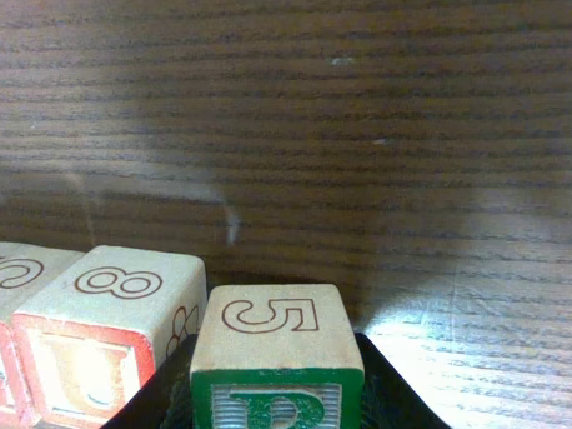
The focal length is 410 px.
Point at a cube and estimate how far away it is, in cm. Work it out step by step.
Position in the image: (275, 363)
Endpoints: (191, 362), (361, 362)
Size in the image = 361 − 191 = 170 px
Physical size ≈ 3.0 cm
Depth = focal length × physical size ÷ size in the image = 410 × 3.0 ÷ 170 = 7.2 cm
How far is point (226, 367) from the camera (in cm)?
7.1
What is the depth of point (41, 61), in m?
0.089
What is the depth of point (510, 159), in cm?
7.9
